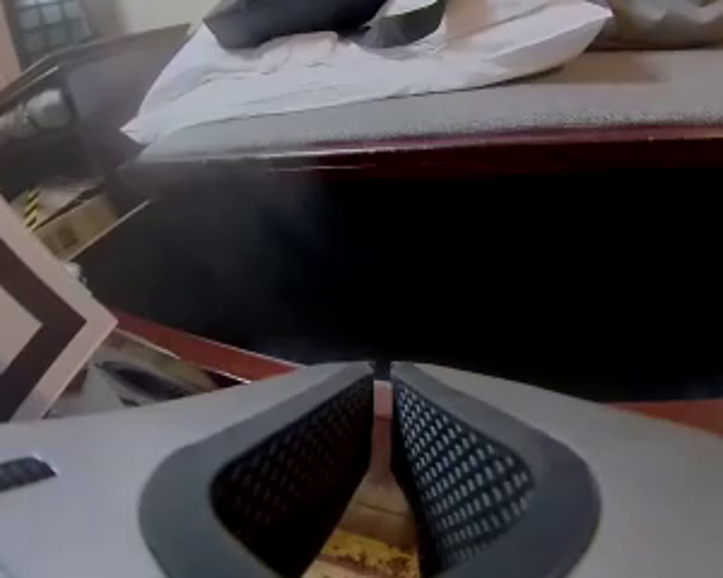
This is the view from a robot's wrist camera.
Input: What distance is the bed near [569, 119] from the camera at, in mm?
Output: 242mm
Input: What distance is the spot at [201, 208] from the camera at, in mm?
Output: 437mm
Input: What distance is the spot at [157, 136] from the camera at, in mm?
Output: 548mm
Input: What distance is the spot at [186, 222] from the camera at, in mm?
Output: 468mm
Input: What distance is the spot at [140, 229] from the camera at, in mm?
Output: 459mm
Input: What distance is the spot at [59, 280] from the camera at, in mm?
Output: 82mm
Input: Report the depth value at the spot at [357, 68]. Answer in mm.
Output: 390mm
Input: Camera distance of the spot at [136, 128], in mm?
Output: 578mm
